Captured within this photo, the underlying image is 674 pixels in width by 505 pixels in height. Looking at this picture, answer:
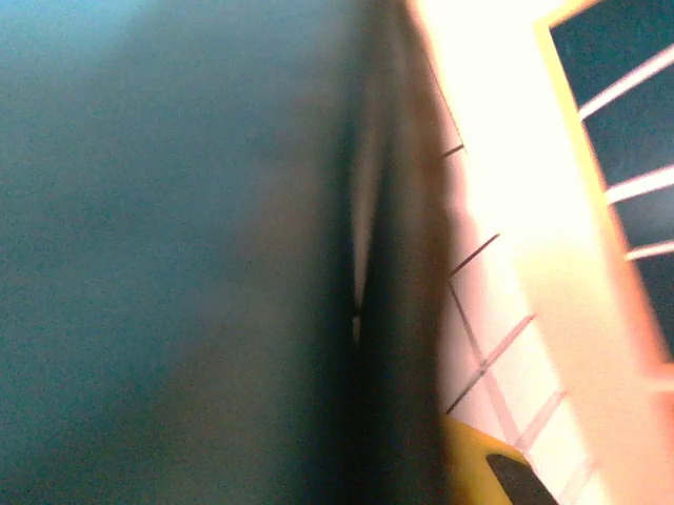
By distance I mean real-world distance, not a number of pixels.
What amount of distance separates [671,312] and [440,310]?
0.622 feet

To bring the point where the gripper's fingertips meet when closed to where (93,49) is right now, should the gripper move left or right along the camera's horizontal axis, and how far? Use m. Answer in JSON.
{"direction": "left", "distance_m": 0.144}

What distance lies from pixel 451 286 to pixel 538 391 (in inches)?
6.78

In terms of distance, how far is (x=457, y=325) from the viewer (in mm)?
389

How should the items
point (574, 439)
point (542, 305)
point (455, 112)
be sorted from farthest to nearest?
point (574, 439)
point (542, 305)
point (455, 112)

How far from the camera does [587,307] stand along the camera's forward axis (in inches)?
15.79

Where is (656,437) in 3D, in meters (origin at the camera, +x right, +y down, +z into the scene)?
(0.317, 0.179, 0.408)

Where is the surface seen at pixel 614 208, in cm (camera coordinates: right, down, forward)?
(23.2, -4.0, 34.3)

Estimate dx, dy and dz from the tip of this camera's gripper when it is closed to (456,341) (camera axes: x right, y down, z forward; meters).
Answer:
(0.109, 0.044, 0.293)

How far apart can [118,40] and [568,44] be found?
318 millimetres

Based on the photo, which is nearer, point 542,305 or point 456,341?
point 456,341

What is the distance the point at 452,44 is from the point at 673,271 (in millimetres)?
271

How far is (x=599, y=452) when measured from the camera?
1.540ft

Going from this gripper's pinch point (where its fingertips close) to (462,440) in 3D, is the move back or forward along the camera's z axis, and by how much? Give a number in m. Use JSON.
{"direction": "back", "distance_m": 0.022}

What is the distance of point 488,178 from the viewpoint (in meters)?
0.418

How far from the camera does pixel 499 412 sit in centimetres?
41.0

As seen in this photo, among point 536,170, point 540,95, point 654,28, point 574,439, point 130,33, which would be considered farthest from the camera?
point 574,439

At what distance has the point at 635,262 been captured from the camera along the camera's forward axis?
13.76 inches

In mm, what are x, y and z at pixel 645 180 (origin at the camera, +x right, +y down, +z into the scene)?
(238, -59, 318)

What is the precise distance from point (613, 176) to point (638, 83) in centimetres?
7.1

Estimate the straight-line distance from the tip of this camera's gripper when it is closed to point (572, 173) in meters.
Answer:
0.347

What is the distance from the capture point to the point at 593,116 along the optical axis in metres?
0.324

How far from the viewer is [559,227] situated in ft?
1.263

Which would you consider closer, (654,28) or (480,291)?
(654,28)

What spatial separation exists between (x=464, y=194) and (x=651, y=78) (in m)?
0.167

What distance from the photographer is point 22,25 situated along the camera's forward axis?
22.3 cm
